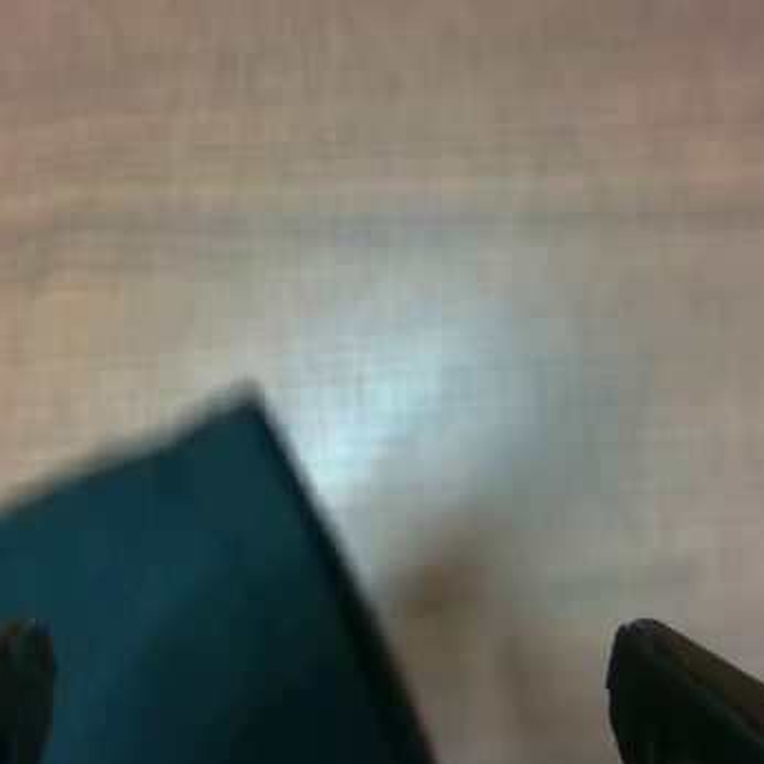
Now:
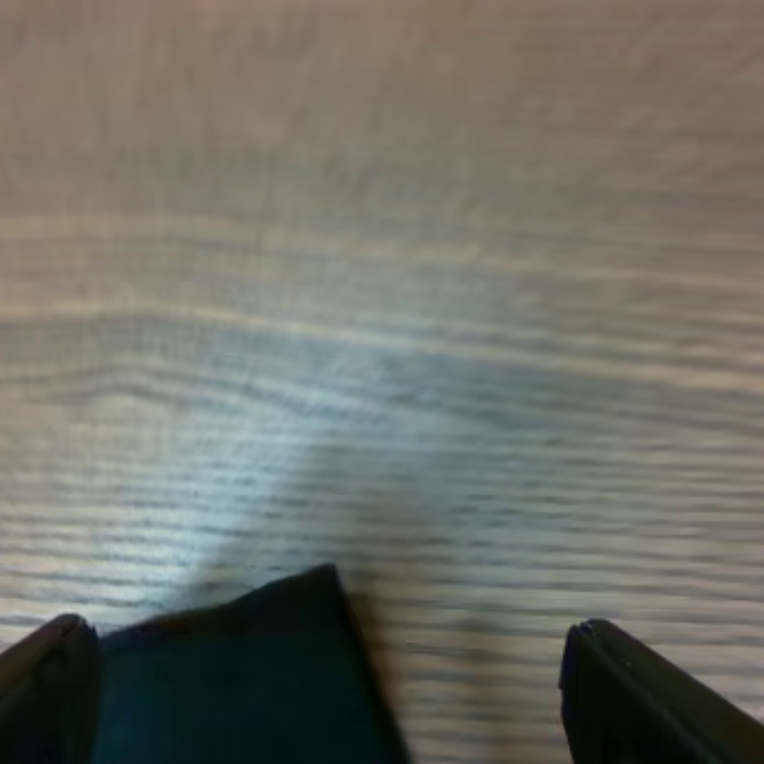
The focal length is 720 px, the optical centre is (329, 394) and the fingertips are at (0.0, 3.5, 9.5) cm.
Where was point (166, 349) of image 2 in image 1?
[104, 229]
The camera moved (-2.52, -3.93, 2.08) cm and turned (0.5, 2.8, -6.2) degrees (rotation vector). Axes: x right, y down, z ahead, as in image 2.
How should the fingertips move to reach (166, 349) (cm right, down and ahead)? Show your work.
Match in image 1: (104, 229)
Lens distortion: small
Without the rotation = (104, 229) rotated by (-0.5, -2.8, 6.2) degrees = (85, 207)
Disparity in y = 207 - 349 = -142 px
Pixels from centre = 207 - 394 = -187 px
Depth = (focal length * move down - pixels from centre * move ahead) / disparity = (720 * (-3.93) - (-187) * 2.08) / (-142) = (-2829.6 - (-388.96)) / (-142) = -2440.64 / (-142) = 17.2 cm
Right of the camera = (x - centre x) * depth / focal length = (166 - 329) * 17.2 / 720 = -3.9 cm
Down from the camera = (y - centre y) * depth / focal length = (349 - 394) * 17.2 / 720 = -1.1 cm
From the fingertips = (right, down, depth) - fingertips = (-3.9, -1.1, 17.2) - (0.0, 3.5, 9.5) = (-3.9, -4.6, 7.7) cm
Would the fingertips close on that exact spot? no
